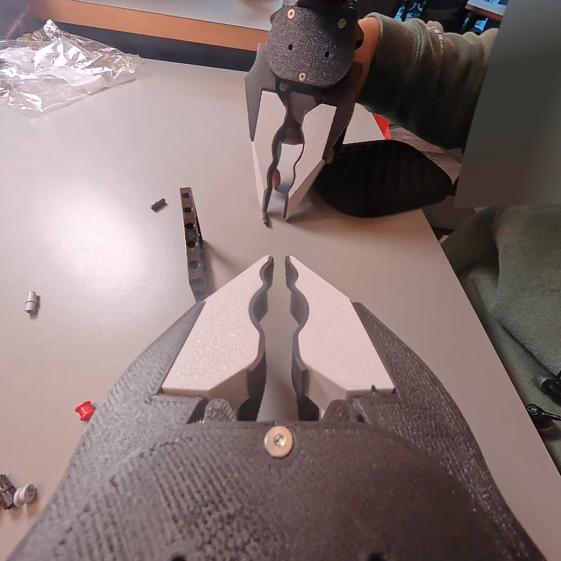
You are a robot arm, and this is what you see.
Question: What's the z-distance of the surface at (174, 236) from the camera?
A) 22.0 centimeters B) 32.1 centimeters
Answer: A

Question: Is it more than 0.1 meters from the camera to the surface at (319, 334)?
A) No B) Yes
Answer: A

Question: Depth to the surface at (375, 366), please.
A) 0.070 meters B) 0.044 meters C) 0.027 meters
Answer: A

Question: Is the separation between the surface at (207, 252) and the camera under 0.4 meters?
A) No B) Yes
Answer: B

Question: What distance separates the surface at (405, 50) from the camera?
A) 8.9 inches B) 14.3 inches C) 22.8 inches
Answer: A

